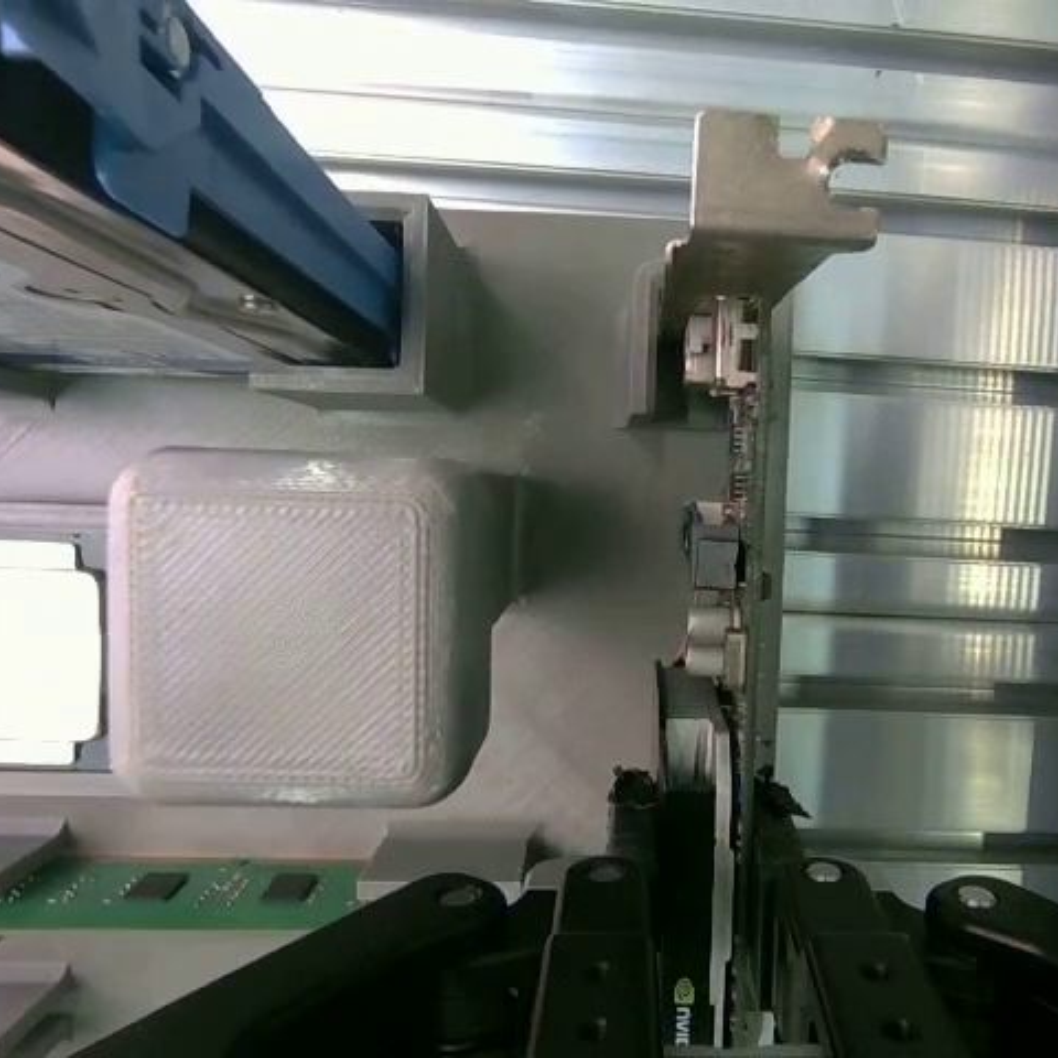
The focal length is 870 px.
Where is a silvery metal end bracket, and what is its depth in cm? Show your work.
Pixel: (763, 219)
Edge pixels: (691, 221), (875, 235)
Size in pixels = sqrt((875 - 691)^2 + (235 - 221)^2) = 185 px
True size: about 2.1 cm
Distance = focal length * true size / size in pixels = 870 * 2.1 / 185 = 9.9 cm
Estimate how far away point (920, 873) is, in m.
0.225
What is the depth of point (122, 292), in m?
0.112
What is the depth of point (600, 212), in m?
0.211
